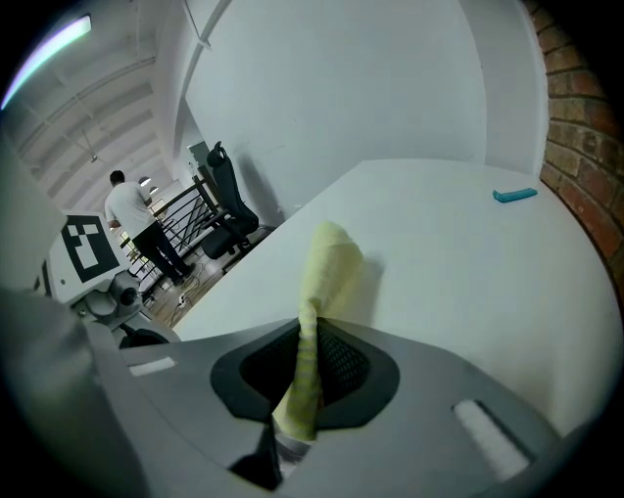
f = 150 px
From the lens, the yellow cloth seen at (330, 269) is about 116mm away.
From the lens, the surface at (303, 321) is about 95mm away.
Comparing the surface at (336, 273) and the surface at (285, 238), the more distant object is the surface at (285, 238).
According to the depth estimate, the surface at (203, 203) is 2925mm from the camera.
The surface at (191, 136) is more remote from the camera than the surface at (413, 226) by 1838mm.
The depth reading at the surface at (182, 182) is 2972mm.
